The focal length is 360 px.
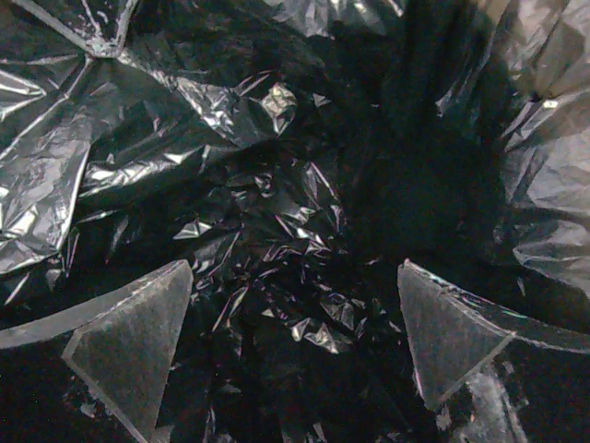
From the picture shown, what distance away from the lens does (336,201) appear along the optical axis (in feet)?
0.970

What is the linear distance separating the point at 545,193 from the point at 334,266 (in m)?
0.192

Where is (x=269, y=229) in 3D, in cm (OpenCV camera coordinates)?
(-2.3, 0.4, 31.2)

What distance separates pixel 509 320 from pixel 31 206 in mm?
181

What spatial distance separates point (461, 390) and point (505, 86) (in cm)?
10.0

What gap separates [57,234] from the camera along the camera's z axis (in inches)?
6.14

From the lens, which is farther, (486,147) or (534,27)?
(486,147)

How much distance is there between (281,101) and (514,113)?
0.132 m

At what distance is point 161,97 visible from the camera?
0.606 ft

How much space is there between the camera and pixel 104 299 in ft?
0.333

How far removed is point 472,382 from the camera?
0.296 ft

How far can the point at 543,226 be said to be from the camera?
132 millimetres

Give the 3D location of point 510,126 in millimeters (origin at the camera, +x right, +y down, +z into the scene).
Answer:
(77, -35, 129)

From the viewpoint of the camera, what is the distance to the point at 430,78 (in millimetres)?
147

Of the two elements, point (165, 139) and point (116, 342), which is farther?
point (165, 139)

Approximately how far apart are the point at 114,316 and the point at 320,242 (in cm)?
22.3

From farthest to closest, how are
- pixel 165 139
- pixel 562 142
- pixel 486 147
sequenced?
pixel 165 139
pixel 486 147
pixel 562 142

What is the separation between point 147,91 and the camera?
0.181 metres

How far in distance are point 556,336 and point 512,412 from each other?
0.019 meters

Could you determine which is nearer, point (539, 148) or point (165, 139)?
point (539, 148)

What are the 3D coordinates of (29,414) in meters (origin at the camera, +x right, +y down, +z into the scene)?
(-0.050, 0.035, 0.066)

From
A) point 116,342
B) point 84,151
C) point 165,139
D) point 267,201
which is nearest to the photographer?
point 116,342

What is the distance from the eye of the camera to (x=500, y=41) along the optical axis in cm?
11.5
